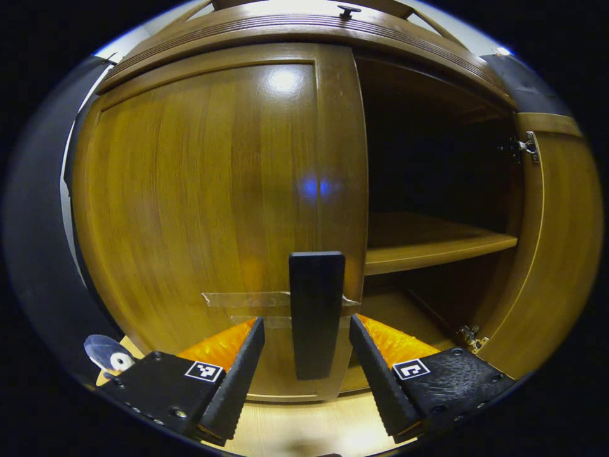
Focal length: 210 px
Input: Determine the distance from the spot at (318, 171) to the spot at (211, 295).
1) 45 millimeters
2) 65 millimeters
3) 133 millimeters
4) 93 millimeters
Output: 3)
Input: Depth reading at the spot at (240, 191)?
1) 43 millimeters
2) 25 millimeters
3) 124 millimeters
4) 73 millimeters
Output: 3)
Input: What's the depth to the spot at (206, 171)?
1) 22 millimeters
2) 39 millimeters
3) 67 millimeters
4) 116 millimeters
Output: 4)
